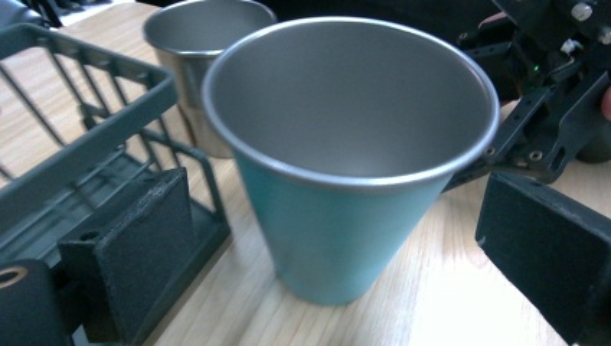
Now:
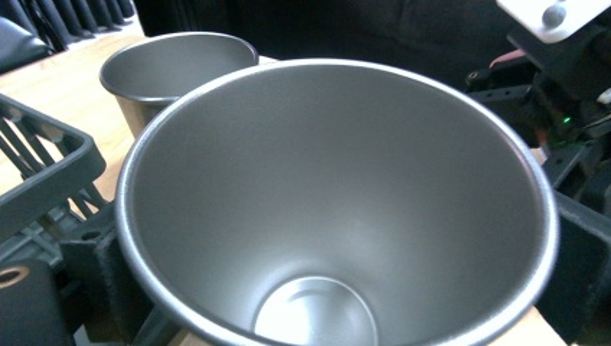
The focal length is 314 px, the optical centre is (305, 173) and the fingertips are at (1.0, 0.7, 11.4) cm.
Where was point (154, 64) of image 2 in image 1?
[187, 23]
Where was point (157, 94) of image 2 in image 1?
[191, 49]
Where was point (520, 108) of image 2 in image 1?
[502, 62]
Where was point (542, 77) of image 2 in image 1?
[520, 34]
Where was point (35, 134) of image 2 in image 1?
[115, 77]
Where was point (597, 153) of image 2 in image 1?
[559, 95]
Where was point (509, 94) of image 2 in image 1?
[493, 50]
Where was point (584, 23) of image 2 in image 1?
out of view
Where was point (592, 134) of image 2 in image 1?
[556, 79]
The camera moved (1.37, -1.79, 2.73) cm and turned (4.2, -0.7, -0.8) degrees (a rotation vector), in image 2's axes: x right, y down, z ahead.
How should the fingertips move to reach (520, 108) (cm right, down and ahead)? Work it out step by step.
Same point in image 1: (502, 62)
Lens distortion: small
With the camera's turn undone = (502, 62) rotated by (-4.2, 0.7, 0.8) degrees = (504, 89)
Disparity in y = 89 - 108 = -19 px
Pixels from centre = 89 - 173 = -84 px
Depth = (focal length * move down - pixels from centre * move ahead) / disparity = (314 * (-1.79) - (-84) * 2.73) / (-19) = (-562.06 - (-229.32)) / (-19) = -332.74 / (-19) = 17.5 cm
Right of the camera = (x - centre x) * depth / focal length = (520 - 305) * 17.5 / 314 = 12.0 cm
Down from the camera = (y - centre y) * depth / focal length = (108 - 173) * 17.5 / 314 = -3.6 cm
Offset = (right, down, depth) - fingertips = (12.0, -3.6, 17.5) - (1.0, 0.7, 11.4) = (11.0, -4.3, 6.1) cm
Between the fingers? no
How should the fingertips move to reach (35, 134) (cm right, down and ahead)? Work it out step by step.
Same point in image 1: (115, 77)
Lens distortion: small
With the camera's turn undone = (115, 77) rotated by (-4.2, 0.7, 0.8) degrees = (125, 100)
Disparity in x = 125 - 35 = 90 px
Pixels from centre = 125 - 305 = -180 px
Depth = (focal length * move right - pixels from centre * move ahead) / disparity = (314 * 1.37 - (-180) * 2.73) / 90 = (430.18 - (-491.4)) / 90 = 921.58 / 90 = 10.2 cm
Right of the camera = (x - centre x) * depth / focal length = (35 - 305) * 10.2 / 314 = -8.8 cm
Down from the camera = (y - centre y) * depth / focal length = (134 - 173) * 10.2 / 314 = -1.3 cm
Offset = (right, down, depth) - fingertips = (-8.8, -1.3, 10.2) - (1.0, 0.7, 11.4) = (-9.8, -2.0, -1.2) cm
Between the fingers? no
